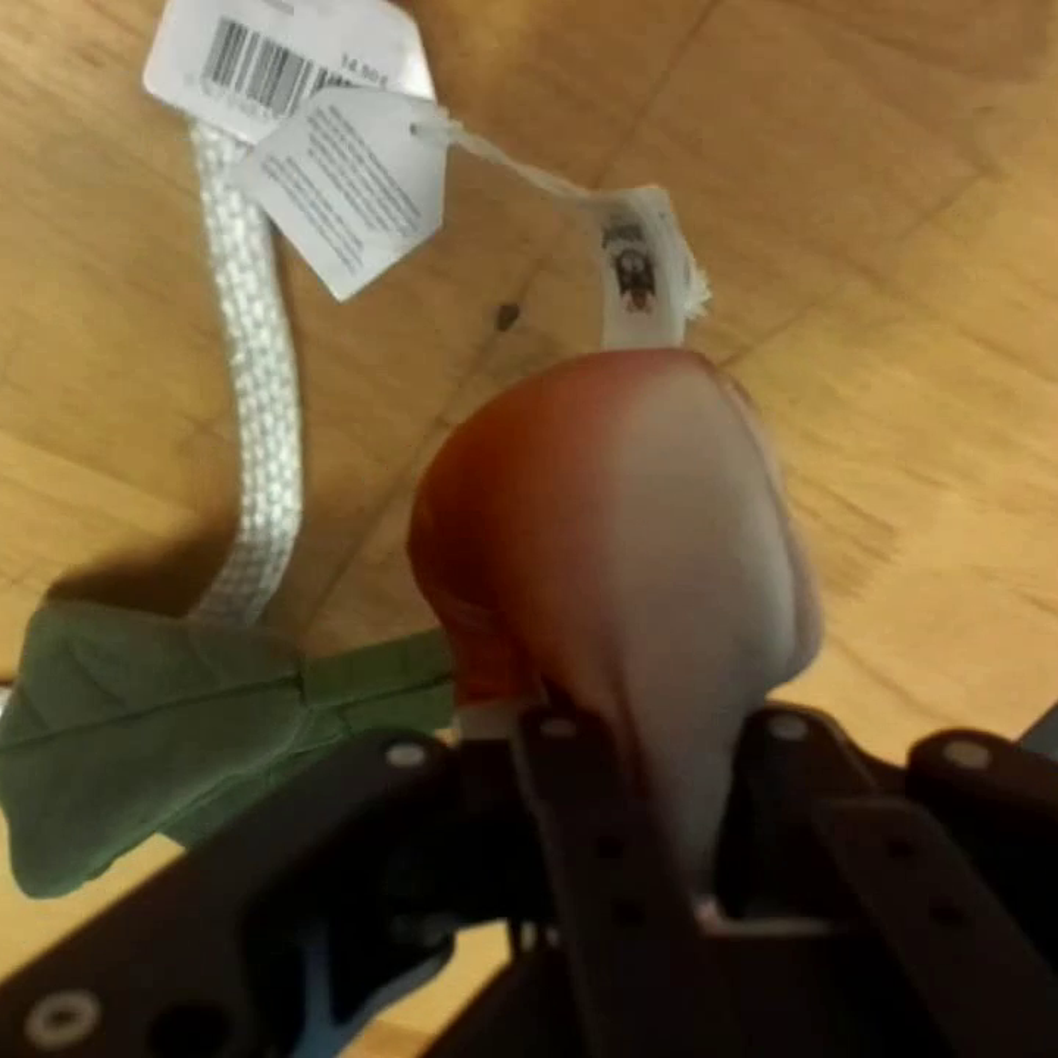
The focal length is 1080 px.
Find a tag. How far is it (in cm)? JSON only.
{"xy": [244, 53], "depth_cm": 19.7}
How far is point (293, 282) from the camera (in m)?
0.225
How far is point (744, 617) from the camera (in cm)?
13.4
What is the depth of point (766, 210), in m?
0.235
